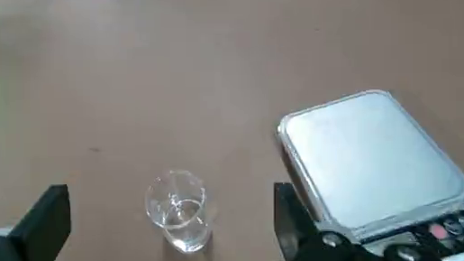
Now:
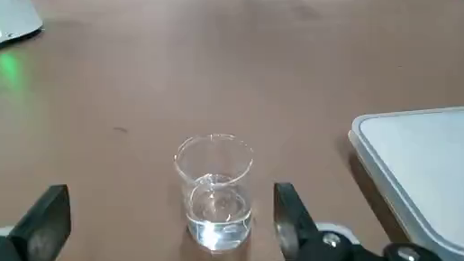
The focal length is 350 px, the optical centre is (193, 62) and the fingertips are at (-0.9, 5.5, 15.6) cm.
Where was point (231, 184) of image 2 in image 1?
[193, 199]
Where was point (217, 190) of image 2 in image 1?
[183, 203]
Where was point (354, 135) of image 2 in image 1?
[282, 133]
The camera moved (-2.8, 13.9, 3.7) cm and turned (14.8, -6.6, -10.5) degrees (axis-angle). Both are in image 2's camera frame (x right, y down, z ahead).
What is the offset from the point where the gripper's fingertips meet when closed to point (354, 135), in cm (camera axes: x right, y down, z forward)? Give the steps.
Match in image 1: (282, 133)
Lens distortion: small
Without the rotation = (282, 133) rotated by (-14.8, 6.6, 10.5) degrees = (312, 261)
Parallax in y = 261 - 135 = 126 px
Pixels from centre = 261 - 62 = 199 px
Depth = (focal length * move down - pixels from centre * move ahead) / parallax = (350 * 13.9 - 199 * 3.7) / 126 = (4865 - 736.3) / 126 = 4128.7 / 126 = 32.8 cm
Right of the camera = (x - centre x) * depth / focal length = (354 - 193) * 32.8 / 350 = 15.1 cm
Down from the camera = (y - centre y) * depth / focal length = (135 - 62) * 32.8 / 350 = 6.8 cm
From the fingertips = (right, down, depth) - fingertips = (15.1, 6.8, 32.8) - (-0.9, 5.5, 15.6) = (16.0, 1.3, 17.2) cm
Between the fingers? no
